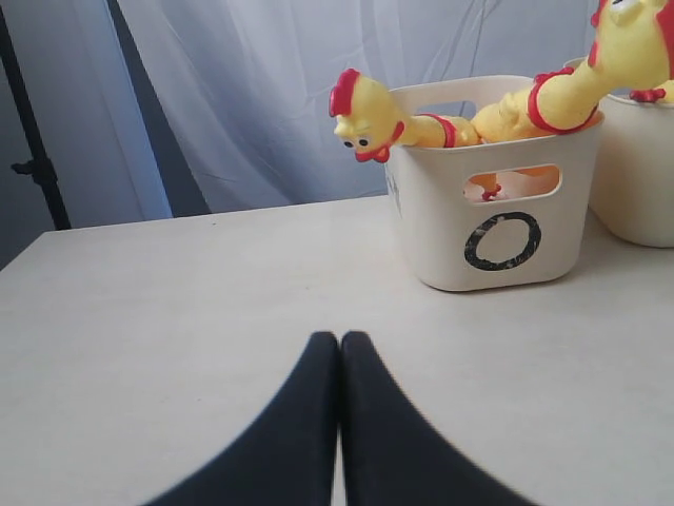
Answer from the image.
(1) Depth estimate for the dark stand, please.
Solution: About 79.8 cm from the camera.
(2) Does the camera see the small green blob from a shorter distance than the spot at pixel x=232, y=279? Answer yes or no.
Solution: I can't tell, because I don't see any small green blob.
